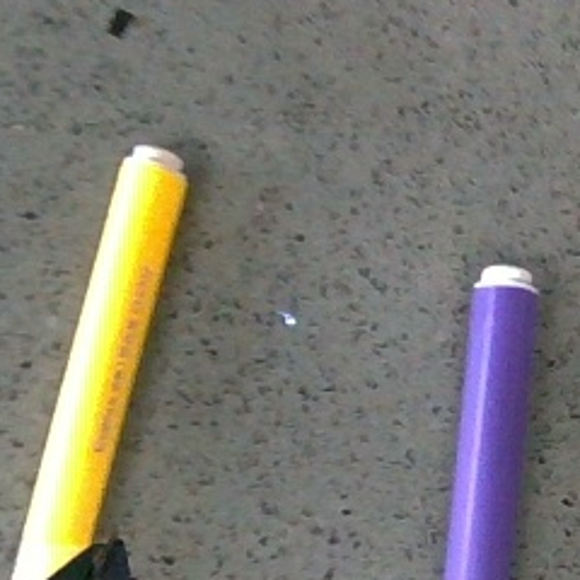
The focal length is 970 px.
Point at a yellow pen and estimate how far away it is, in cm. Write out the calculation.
Pixel: (107, 358)
Edges: (63, 372), (133, 391)
Size in the image = sqrt((133 - 63)^2 + (391 - 372)^2) = 73 px
Actual size: about 1.7 cm
Depth = focal length * actual size / size in the image = 970 * 1.7 / 73 = 22.6 cm
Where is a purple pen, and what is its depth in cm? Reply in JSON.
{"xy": [489, 501], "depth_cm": 22.3}
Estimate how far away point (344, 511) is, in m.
0.234
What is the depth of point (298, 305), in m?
0.240
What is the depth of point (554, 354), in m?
0.237
